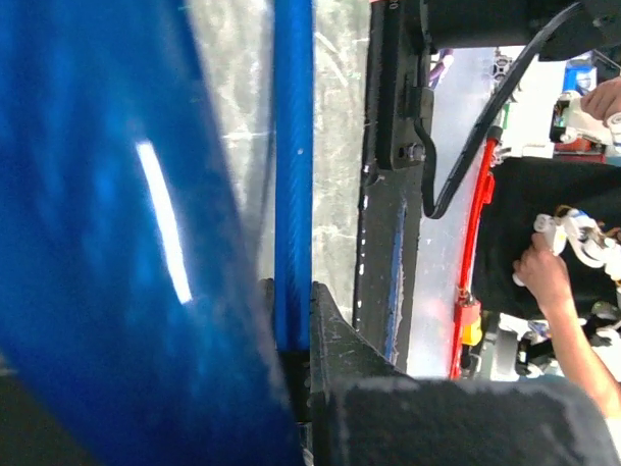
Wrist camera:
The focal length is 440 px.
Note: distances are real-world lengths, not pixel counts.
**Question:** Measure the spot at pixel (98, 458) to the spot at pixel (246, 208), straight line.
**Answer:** 11.7 centimetres

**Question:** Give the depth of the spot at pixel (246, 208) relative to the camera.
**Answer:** 14.5 centimetres

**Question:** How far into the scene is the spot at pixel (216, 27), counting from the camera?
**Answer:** 12.1 centimetres

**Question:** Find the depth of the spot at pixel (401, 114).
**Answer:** 24.8 centimetres

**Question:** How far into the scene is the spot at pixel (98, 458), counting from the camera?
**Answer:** 3.1 centimetres

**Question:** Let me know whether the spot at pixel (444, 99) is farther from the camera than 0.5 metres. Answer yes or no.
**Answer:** no

